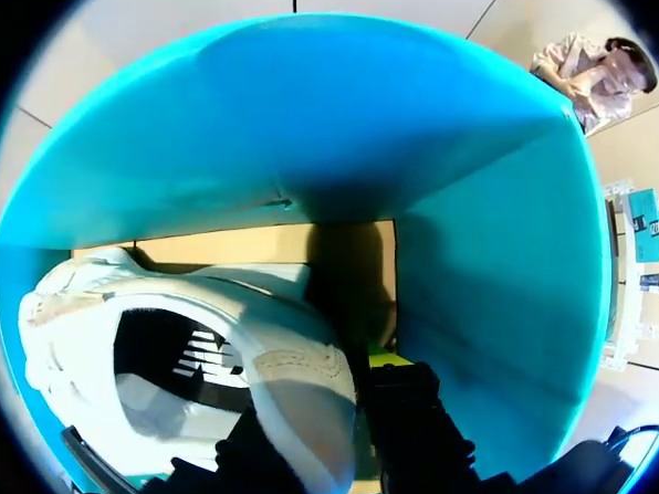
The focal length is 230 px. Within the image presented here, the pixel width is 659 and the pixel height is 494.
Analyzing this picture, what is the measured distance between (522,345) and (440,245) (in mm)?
57

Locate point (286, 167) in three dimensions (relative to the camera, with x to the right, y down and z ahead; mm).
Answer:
(-13, -24, 66)

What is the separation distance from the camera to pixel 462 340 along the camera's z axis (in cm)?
7.4

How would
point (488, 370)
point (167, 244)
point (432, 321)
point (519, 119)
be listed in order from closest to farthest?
point (519, 119), point (488, 370), point (432, 321), point (167, 244)

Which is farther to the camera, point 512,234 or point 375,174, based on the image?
point 375,174

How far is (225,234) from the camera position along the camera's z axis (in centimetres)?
15.1

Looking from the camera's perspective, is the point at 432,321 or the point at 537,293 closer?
the point at 537,293

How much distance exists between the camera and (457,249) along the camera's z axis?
7.9cm

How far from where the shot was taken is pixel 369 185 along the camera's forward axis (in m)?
0.084

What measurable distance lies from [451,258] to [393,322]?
0.085m

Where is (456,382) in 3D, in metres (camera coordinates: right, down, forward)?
(0.053, 0.057, 0.075)

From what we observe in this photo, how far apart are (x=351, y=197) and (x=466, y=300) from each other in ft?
0.206

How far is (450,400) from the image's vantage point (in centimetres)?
7.7

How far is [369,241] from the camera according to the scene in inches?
6.12

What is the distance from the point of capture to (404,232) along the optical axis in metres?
0.137

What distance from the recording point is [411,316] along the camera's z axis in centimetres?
12.9

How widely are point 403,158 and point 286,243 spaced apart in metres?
0.107
